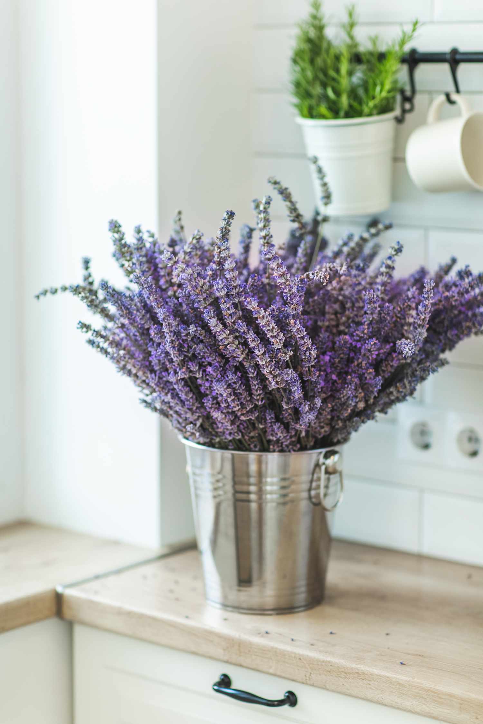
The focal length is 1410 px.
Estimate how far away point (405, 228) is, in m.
1.961
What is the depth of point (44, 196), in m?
2.044
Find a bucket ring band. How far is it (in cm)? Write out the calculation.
Position in the image: (325, 479)
Opposite edges: (325, 511), (329, 450)
Apparent size = sqrt((329 - 325)^2 + (511 - 450)^2) = 61 px
Physical size ≈ 7.4 cm
Distance from the camera = focal length * physical size / apparent size = 1410 * 7.4 / 61 = 171.0 cm
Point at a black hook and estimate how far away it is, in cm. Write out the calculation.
Position in the image: (412, 87)
Opposite edges: (402, 122), (415, 48)
Apparent size = sqrt((415 - 402)^2 + (122 - 48)^2) = 75 px
Physical size ≈ 10.3 cm
Distance from the camera = focal length * physical size / apparent size = 1410 * 10.3 / 75 = 193.6 cm
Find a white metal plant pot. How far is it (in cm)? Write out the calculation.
Position in the image: (353, 161)
Opposite edges: (339, 119), (371, 213)
Apparent size = sqrt((371 - 339)^2 + (213 - 119)^2) = 99 px
Physical size ≈ 13.3 cm
Distance from the camera = focal length * physical size / apparent size = 1410 * 13.3 / 99 = 189.4 cm
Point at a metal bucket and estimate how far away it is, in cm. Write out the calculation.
Position in the image: (263, 525)
Opposite edges: (255, 452), (272, 612)
Apparent size = sqrt((272 - 255)^2 + (612 - 452)^2) = 161 px
Physical size ≈ 19.7 cm
Distance from the camera = focal length * physical size / apparent size = 1410 * 19.7 / 161 = 172.5 cm
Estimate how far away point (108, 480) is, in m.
2.032
